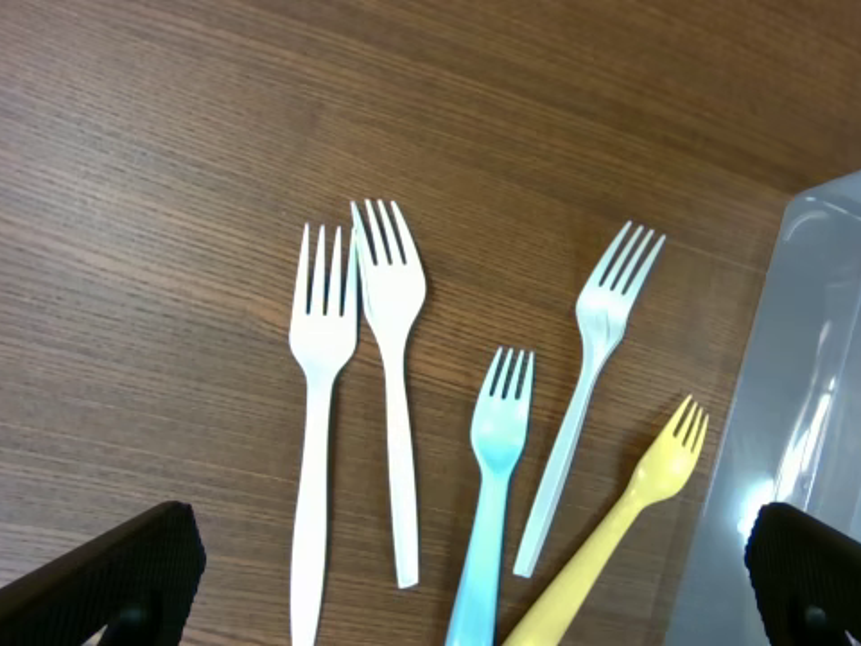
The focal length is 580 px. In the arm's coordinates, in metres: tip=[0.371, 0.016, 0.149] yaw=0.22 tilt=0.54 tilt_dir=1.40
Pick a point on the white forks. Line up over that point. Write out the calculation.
White forks: pixel (321, 413)
Where the gripper would land: (393, 417)
Error right in the picture ~ -0.029 m
Error up in the picture ~ 0.001 m
Picture right, in the arm's axes = (cos(yaw), sin(yaw)) = (cos(0.22), sin(0.22)) = (0.976, 0.218)
Picture up, in the arm's axes = (-sin(yaw), cos(yaw)) = (-0.218, 0.976)
Move = error right * picture right + error up * picture up = -0.029 * (0.976, 0.218) + 0.001 * (-0.218, 0.976) = (-0.029, -0.005) m
New position = tip + move = (0.371, 0.016) + (-0.029, -0.005) = (0.342, 0.011) m
Distance to move = sqrt((-0.029)**2 + (-0.005)**2) = 0.029 m
Lined up to begin with (within 0.02 m)? 0.029 >= 0.02, so no
